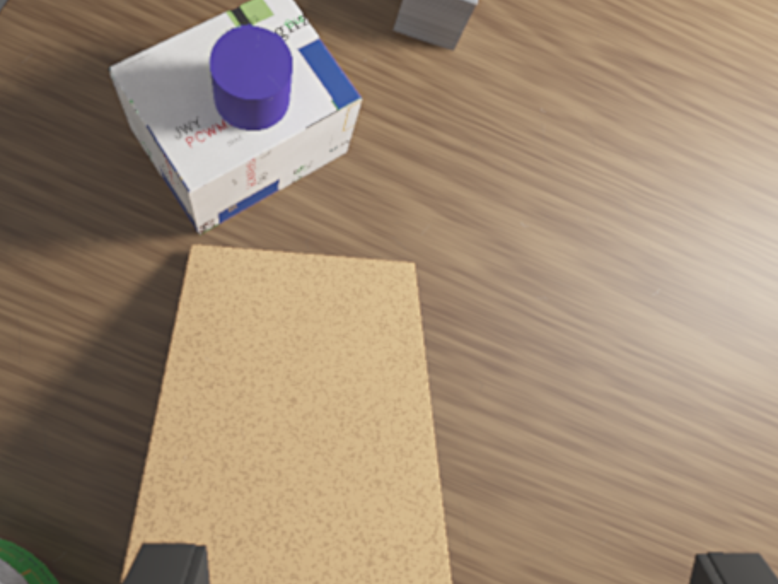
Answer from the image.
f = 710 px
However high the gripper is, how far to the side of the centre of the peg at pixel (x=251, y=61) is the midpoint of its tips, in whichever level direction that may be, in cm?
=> 16.1
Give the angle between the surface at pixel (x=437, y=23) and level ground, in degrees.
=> 90
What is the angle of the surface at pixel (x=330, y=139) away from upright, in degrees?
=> 0
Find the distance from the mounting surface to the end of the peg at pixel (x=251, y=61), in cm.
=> 2.6
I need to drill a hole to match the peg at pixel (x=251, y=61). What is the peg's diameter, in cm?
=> 2.9
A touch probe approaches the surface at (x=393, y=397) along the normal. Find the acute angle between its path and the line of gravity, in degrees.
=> 30
